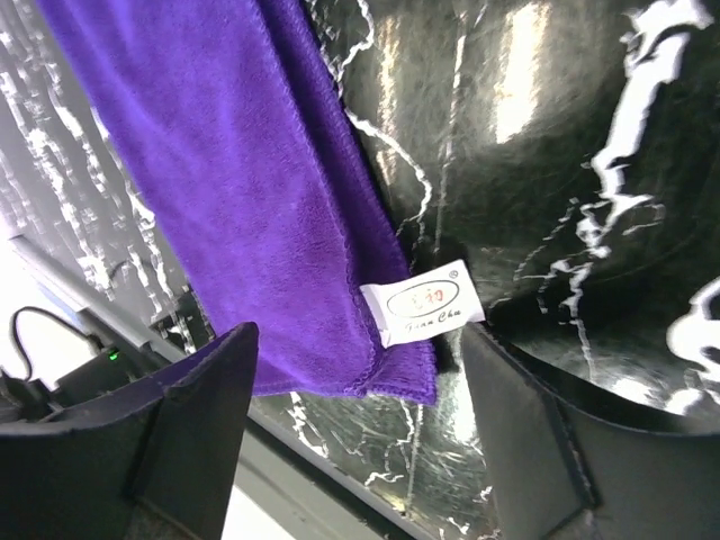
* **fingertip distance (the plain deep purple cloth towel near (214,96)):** 104 mm
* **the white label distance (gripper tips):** 23 mm
